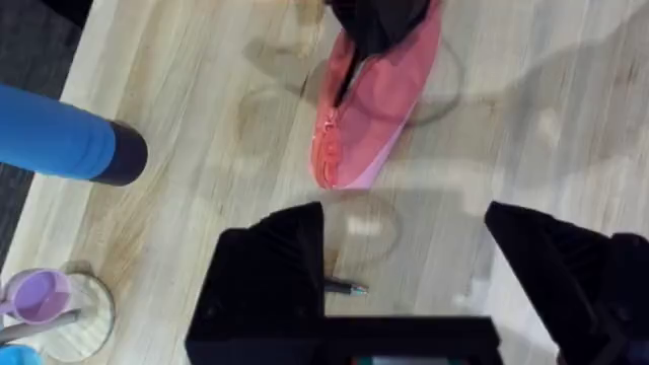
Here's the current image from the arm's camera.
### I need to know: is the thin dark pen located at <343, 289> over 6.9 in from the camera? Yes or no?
yes

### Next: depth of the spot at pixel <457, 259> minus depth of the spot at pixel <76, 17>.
-37.9 in

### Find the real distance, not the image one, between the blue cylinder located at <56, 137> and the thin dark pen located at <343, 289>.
12.3 in

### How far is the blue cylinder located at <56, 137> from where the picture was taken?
13.2 in

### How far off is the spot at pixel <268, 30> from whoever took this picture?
17.8 in

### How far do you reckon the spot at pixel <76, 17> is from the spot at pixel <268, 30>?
51.1 in

